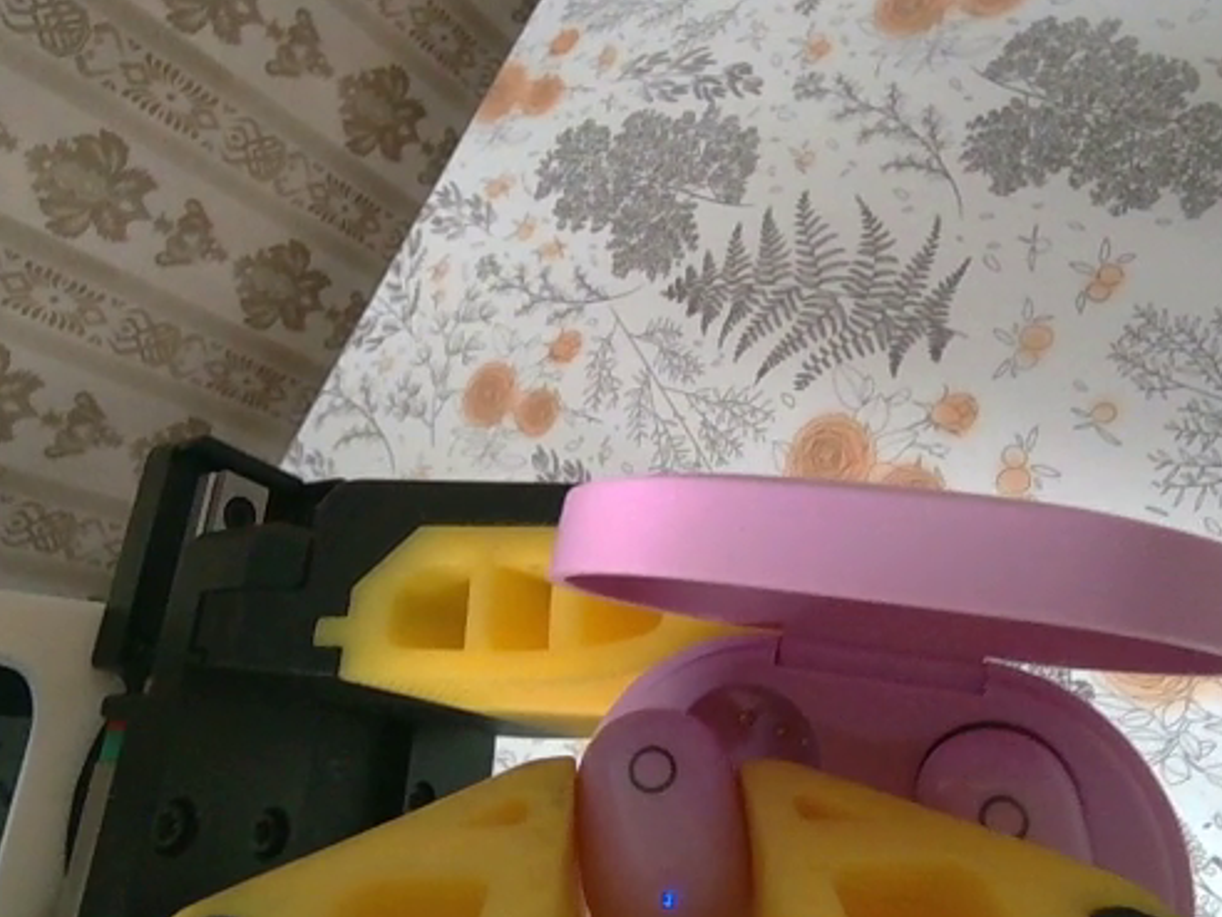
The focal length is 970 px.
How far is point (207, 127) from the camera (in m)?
0.605
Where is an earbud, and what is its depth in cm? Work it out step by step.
Position in the image: (999, 779)
Endpoints: (930, 754), (1080, 806)
Size in the image = √((1080 - 930)² + (806 - 754)²) = 159 px
True size ≈ 1.4 cm
Distance from the camera = focal length × true size / size in the image = 970 × 1.4 / 159 = 8.5 cm
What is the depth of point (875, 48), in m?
0.488
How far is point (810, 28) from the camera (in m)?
0.516
